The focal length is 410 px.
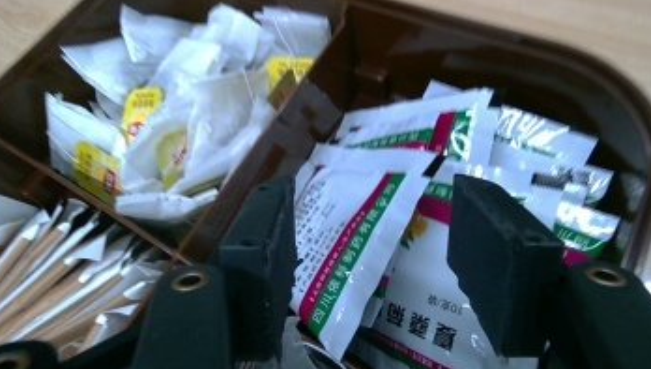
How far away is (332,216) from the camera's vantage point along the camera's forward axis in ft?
0.506

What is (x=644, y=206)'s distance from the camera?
11.8cm

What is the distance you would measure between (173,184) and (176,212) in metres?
0.014

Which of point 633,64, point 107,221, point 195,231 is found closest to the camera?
point 195,231

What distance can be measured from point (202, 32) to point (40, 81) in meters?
0.079

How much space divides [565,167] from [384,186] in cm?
6.5

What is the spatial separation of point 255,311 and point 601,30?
231 mm

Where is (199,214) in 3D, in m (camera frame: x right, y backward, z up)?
(-0.050, -0.164, -0.012)

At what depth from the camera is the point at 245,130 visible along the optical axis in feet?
0.523

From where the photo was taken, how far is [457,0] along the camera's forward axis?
23.4 centimetres

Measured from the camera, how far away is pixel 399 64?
18.5 centimetres

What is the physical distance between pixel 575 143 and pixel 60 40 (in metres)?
0.230

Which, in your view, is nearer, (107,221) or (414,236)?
(414,236)

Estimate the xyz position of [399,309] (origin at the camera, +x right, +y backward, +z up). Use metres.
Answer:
(0.025, -0.135, -0.042)

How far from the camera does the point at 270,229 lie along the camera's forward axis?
3.01 inches

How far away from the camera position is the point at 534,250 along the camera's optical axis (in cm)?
6.6

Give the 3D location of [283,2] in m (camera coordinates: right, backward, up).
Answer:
(-0.020, -0.190, 0.085)

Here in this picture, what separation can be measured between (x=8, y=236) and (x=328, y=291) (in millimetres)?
148

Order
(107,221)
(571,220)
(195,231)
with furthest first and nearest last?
(107,221)
(195,231)
(571,220)

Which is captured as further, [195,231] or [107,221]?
[107,221]

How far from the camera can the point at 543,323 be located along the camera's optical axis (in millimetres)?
70

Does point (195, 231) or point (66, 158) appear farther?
point (66, 158)

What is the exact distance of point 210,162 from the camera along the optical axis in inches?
6.34
